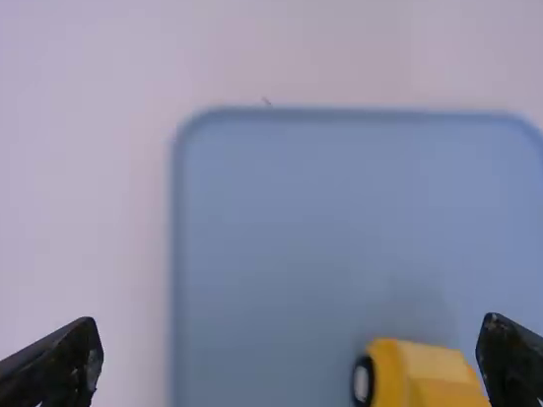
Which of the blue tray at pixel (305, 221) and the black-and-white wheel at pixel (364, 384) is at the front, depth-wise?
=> the black-and-white wheel
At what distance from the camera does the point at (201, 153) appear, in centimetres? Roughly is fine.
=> 24 cm
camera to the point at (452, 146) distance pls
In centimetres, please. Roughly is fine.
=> 27 cm
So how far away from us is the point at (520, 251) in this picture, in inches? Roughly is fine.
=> 10 in
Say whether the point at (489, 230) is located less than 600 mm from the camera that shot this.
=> yes
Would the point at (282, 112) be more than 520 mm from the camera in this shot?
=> no
